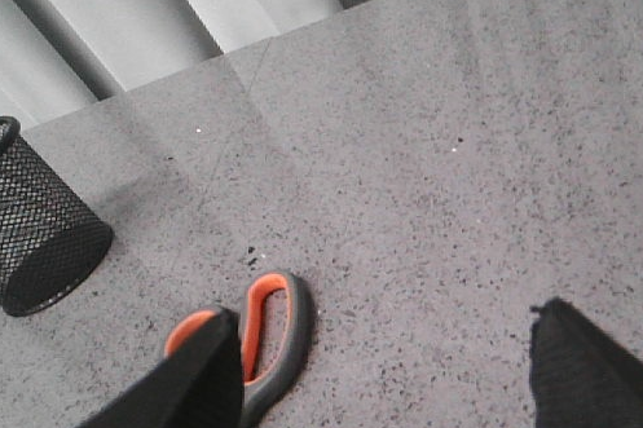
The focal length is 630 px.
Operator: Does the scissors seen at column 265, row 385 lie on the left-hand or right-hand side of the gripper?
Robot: Left.
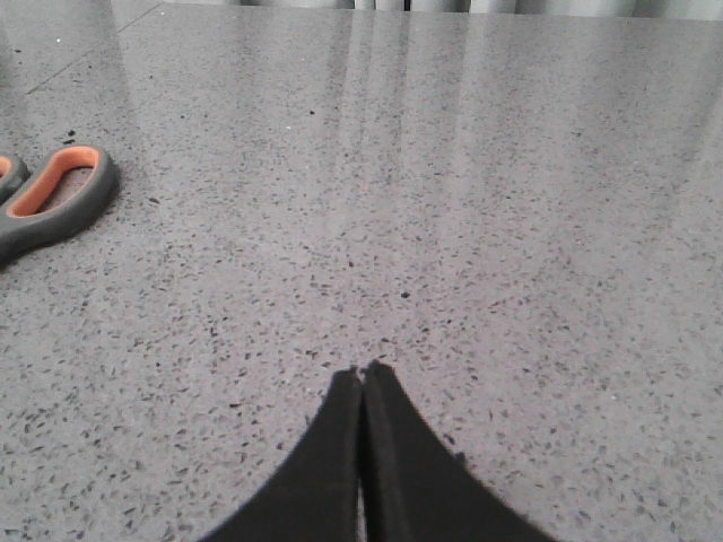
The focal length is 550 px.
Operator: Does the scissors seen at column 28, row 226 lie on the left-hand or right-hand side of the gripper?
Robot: Left.
